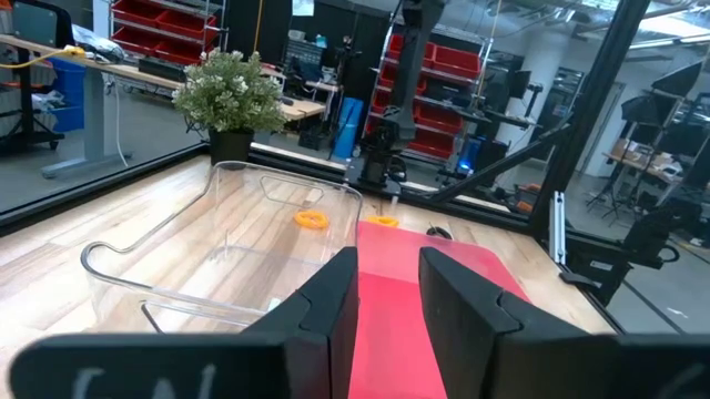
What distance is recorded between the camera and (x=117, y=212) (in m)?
0.460

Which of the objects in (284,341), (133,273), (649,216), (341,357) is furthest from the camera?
(649,216)

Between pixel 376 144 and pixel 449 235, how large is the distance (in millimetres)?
236

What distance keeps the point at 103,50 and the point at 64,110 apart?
1.019 m

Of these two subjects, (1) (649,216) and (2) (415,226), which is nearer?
(2) (415,226)

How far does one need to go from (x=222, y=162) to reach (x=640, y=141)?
12.887 feet

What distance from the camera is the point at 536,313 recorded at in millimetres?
66

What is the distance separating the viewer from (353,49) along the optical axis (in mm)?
3635

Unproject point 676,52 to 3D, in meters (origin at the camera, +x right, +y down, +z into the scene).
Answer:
(3.403, -1.609, 3.806)

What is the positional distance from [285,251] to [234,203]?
15.3 centimetres

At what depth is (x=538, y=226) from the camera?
79.3 cm

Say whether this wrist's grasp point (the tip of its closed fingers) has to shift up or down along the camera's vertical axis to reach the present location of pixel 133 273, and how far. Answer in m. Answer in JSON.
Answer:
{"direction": "down", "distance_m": 0.053}

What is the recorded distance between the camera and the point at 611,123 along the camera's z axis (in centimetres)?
357.2

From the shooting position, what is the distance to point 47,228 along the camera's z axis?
395mm

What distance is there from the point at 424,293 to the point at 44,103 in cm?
345.0

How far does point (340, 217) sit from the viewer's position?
61.9cm

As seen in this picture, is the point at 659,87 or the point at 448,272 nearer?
the point at 448,272

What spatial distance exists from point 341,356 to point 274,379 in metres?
0.035

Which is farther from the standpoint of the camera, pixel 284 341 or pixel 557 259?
pixel 557 259

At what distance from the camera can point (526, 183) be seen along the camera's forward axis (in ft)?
2.724

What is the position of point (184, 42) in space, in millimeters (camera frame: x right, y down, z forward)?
(-1809, -1672, 3715)

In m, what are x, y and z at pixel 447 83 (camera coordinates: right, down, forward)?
(0.934, -1.245, 3.739)

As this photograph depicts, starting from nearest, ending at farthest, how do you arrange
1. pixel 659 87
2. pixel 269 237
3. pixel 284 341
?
pixel 284 341, pixel 269 237, pixel 659 87

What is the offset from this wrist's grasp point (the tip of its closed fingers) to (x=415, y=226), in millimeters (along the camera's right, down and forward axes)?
(101, 27, 589)

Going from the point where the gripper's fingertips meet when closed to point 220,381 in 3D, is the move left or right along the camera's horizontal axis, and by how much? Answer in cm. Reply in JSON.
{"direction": "left", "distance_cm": 2.4}

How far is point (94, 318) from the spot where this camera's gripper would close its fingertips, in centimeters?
31.4

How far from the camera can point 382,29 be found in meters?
3.580
